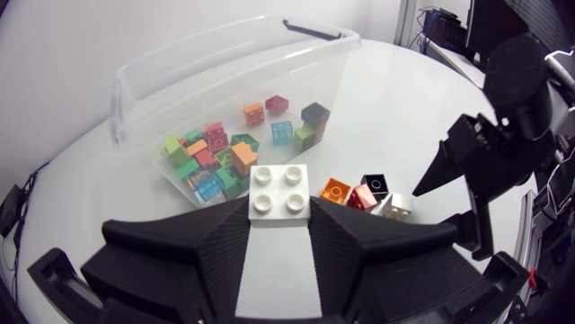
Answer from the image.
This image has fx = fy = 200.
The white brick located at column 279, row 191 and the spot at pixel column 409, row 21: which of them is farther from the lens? the spot at pixel column 409, row 21
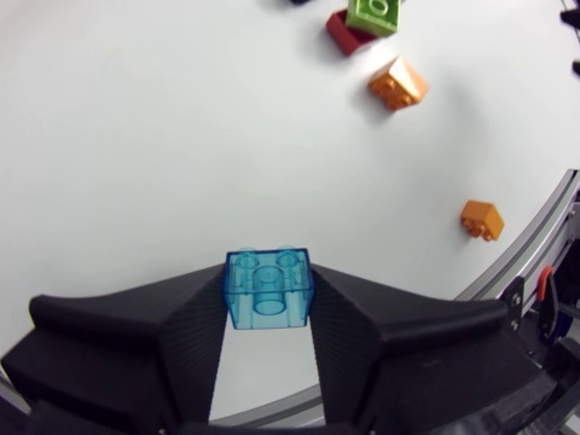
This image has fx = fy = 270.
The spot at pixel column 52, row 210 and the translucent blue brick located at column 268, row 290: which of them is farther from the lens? the spot at pixel column 52, row 210
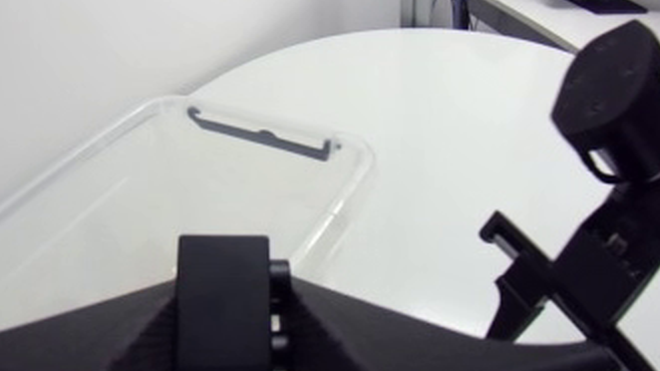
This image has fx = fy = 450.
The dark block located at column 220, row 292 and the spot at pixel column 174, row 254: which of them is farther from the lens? the spot at pixel column 174, row 254
